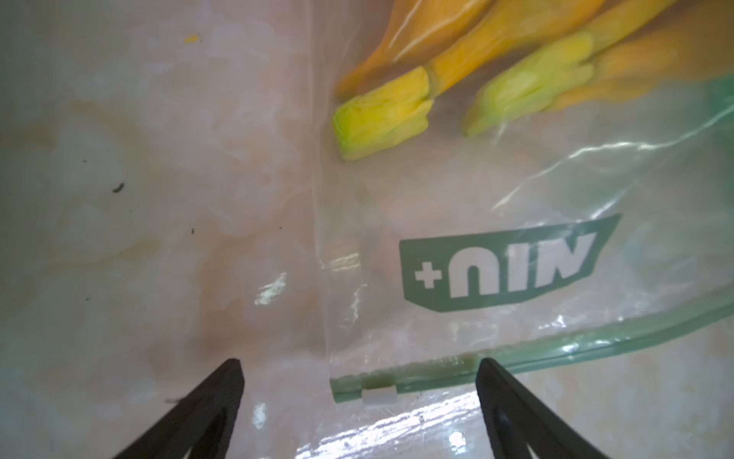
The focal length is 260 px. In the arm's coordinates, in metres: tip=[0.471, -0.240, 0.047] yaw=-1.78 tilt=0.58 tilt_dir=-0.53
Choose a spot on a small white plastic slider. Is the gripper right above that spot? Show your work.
Small white plastic slider: at (373, 400)
Spot straight below the gripper: (351, 341)
Gap right in the picture ≈ 0.009 m
Gap up in the picture ≈ -0.023 m
Picture right, in the arm's axes = (cos(yaw), sin(yaw)) = (cos(-1.78), sin(-1.78)) = (-0.208, -0.978)
Picture up, in the arm's axes = (-sin(yaw), cos(yaw)) = (0.978, -0.208)
Move = gap right × picture right + gap up × picture up = 0.009 × (-0.208, -0.978) + (-0.023) × (0.978, -0.208) = (-0.024, -0.004) m
New position = tip + move = (0.471, -0.240) + (-0.024, -0.004) = (0.447, -0.244) m
Length of the move = √((-0.024)² + (-0.004)²) = 0.024 m
Lined up (within 0.02 m)? 0.024 ≥ 0.02, so no
